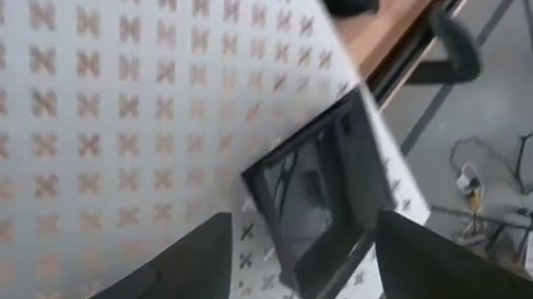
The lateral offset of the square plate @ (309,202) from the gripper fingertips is 0.003 m right.
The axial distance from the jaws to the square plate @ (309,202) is 0.028 m.
